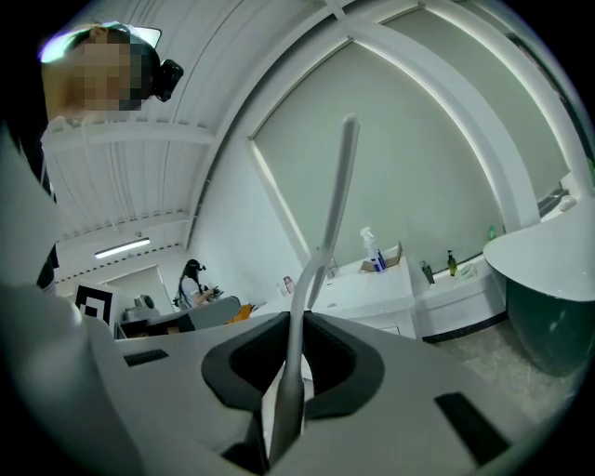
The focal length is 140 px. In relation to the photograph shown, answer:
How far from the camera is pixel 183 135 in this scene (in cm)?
108.6

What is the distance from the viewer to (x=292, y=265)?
127.4 centimetres

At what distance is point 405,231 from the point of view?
2.796ft

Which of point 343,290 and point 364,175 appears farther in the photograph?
point 364,175

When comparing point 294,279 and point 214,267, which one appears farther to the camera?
point 214,267

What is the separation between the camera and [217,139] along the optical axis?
138.1 centimetres

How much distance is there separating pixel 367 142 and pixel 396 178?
0.342 meters

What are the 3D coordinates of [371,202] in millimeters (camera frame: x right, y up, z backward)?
(541, 267, -952)

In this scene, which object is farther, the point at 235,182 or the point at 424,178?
the point at 235,182

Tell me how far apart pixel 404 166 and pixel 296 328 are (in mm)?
1135

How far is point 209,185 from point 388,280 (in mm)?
2550

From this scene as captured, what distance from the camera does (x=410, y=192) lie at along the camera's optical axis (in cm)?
78.2

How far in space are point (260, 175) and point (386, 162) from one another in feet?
3.732

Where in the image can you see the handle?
[321, 271]

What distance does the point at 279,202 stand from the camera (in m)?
1.371

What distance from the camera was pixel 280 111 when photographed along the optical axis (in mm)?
1196

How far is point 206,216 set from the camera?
224.4cm

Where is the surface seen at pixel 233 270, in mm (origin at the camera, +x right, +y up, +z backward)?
(-975, -482, -2000)
